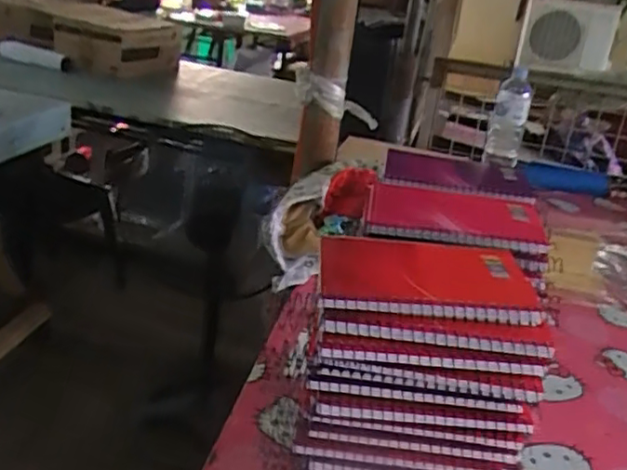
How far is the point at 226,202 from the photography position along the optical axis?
1379mm

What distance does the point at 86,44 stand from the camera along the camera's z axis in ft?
7.21

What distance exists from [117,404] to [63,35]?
126.6cm

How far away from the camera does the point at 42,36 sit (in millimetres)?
2328

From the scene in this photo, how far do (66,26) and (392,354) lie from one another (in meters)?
2.21

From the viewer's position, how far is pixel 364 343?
371mm

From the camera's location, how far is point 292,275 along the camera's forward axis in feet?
3.21

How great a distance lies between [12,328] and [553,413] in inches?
54.44

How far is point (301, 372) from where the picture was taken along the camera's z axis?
0.39 meters

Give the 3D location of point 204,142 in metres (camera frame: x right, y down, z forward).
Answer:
(-0.357, -0.302, 2.088)

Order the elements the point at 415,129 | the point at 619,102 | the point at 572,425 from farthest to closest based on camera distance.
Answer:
the point at 415,129
the point at 619,102
the point at 572,425

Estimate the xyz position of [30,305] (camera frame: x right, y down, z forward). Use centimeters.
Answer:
(-72.6, 18.0, 163.9)

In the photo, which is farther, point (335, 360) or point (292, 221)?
point (292, 221)

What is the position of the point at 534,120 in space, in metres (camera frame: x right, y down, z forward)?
(0.605, -0.315, 1.753)

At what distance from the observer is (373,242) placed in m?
0.43

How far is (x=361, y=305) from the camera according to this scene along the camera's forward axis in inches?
14.55

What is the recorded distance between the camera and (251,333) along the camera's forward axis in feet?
5.88

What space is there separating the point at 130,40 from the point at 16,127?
42.88 inches

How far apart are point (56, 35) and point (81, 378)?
1.18 m

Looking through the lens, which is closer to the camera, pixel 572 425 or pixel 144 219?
pixel 572 425

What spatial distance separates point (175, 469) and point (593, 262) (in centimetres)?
117.6

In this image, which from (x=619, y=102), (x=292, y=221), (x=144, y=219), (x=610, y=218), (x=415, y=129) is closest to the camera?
(x=292, y=221)

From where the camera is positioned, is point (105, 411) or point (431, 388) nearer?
point (431, 388)
